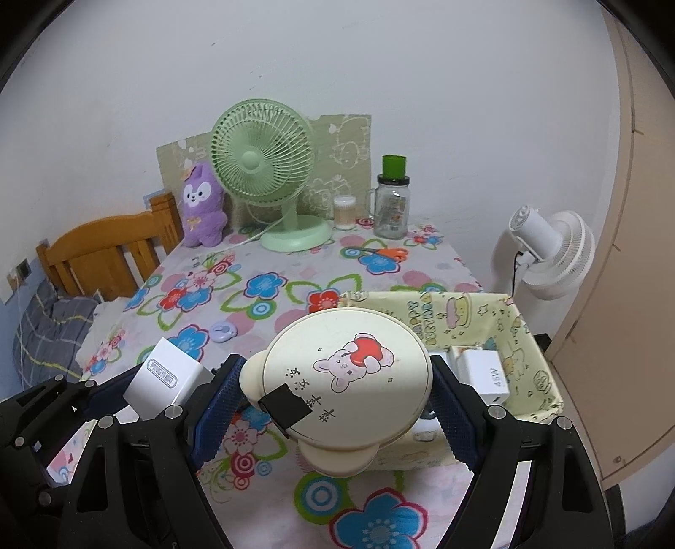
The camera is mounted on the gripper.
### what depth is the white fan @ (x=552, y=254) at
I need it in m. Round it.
The depth is 0.53 metres.

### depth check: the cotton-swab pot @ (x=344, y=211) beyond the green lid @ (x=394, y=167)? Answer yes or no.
yes

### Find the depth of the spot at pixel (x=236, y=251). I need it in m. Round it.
The depth is 0.57 metres.

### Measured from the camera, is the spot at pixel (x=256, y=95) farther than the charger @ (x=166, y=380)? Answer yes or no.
yes

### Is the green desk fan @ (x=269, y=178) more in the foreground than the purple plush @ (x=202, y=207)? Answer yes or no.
yes

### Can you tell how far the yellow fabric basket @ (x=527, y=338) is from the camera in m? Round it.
Looks like 0.20 metres.

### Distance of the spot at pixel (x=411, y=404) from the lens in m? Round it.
I'd estimate 0.09 metres.

